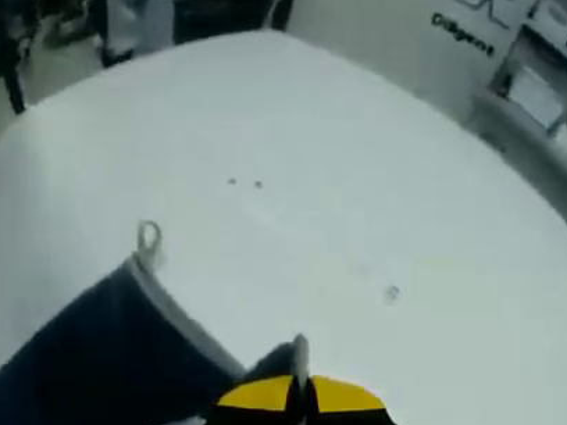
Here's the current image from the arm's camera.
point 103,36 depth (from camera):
202.6 centimeters
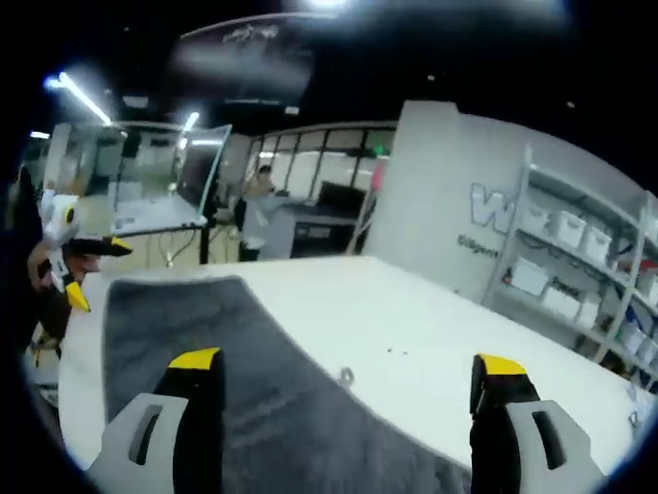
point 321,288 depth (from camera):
59.8 centimeters
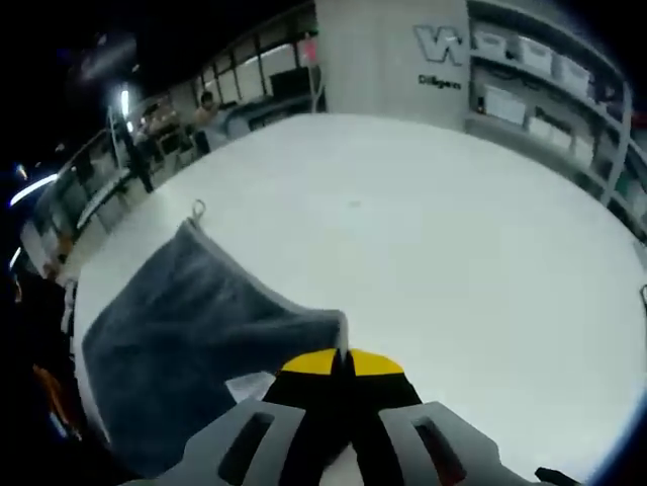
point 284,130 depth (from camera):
65.2 centimeters
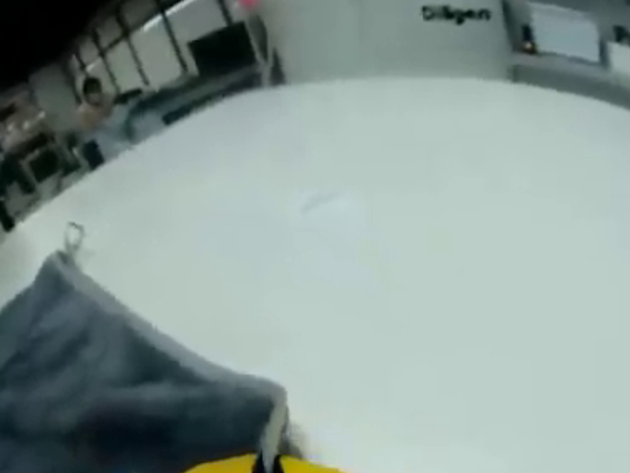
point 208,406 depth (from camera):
13.3 centimeters
